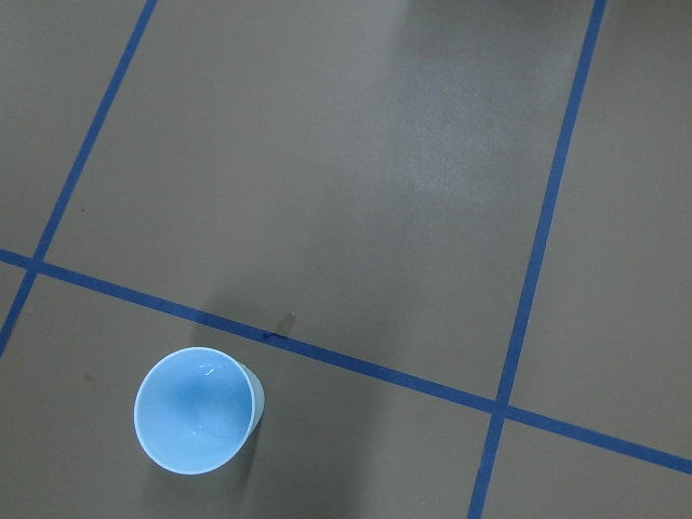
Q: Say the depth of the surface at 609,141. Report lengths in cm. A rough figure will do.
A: About 42 cm.
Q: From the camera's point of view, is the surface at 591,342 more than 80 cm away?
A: Nope.
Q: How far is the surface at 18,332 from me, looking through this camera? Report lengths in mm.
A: About 409 mm.
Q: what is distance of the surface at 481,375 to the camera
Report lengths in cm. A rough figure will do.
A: About 38 cm.
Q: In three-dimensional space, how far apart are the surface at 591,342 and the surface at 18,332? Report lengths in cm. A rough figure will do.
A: About 46 cm.
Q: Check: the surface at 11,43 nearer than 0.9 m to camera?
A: Yep.
